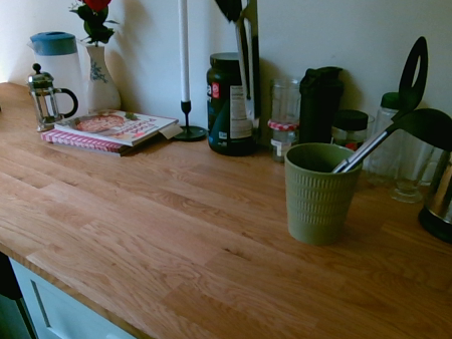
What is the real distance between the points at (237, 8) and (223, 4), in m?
0.022
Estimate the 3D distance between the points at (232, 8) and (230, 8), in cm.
0.4
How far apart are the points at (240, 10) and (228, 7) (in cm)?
2.4
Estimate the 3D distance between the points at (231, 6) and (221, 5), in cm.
1.8
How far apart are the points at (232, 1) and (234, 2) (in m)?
0.005
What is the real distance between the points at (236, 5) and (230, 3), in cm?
1.2
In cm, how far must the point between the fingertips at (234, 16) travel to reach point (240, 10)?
1.2
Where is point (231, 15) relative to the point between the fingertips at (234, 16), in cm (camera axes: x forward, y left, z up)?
-1.2, 0.5, -0.4
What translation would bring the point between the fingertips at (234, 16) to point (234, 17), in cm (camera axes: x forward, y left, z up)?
-1.2, 0.0, -0.7
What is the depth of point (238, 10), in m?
0.597
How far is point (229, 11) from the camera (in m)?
0.591
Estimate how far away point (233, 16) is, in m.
0.594
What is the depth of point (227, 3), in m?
0.583
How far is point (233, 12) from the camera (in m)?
0.589
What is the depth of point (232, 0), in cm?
57.5
